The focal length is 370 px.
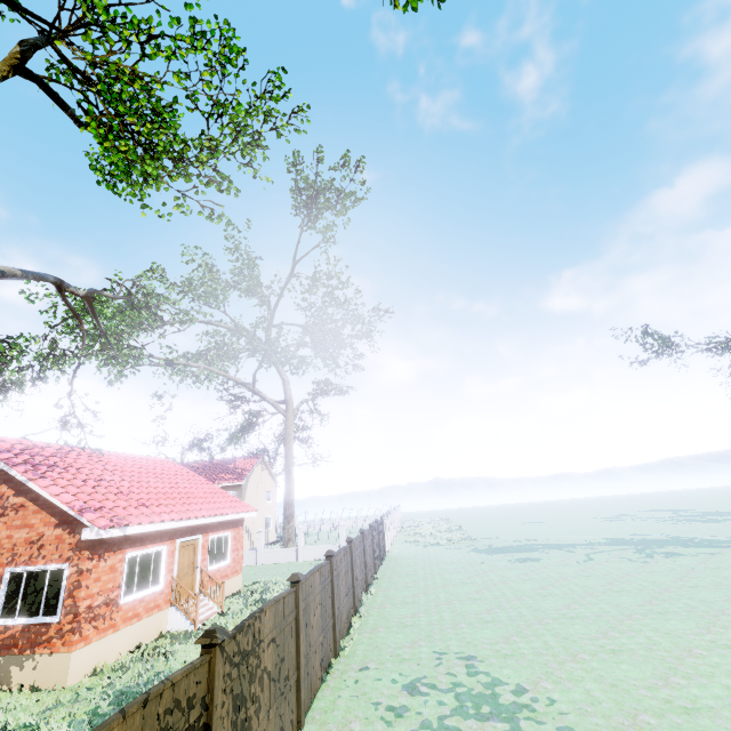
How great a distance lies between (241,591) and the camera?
1808 centimetres

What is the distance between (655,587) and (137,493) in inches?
769

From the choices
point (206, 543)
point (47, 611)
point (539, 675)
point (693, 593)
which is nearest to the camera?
point (539, 675)

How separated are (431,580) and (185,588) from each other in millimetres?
10615

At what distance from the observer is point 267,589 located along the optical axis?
57.9 ft

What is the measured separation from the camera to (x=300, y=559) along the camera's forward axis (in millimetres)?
26141

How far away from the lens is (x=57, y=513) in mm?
10859

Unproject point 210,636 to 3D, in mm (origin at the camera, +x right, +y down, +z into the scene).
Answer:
(-1892, 3317, 4469)

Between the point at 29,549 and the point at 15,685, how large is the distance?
3241 mm

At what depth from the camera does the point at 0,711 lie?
817 centimetres

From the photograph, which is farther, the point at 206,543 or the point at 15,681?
the point at 206,543

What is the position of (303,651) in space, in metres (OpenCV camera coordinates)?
(-1.25, 5.73, 7.32)

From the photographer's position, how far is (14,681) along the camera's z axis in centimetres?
953

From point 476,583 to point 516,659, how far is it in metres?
7.83

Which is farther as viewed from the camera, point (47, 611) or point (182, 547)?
point (182, 547)

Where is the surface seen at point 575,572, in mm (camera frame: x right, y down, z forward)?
(9417, 9314, 16422)

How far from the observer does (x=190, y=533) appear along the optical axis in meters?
15.1

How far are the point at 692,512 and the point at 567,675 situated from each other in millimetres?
42250

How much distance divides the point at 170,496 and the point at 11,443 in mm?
5628

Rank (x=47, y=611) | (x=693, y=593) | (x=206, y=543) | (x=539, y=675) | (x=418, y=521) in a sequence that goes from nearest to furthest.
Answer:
(x=539, y=675) → (x=47, y=611) → (x=693, y=593) → (x=206, y=543) → (x=418, y=521)

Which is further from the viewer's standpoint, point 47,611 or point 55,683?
point 47,611

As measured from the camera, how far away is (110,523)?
10484 millimetres

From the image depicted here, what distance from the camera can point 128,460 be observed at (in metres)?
17.2
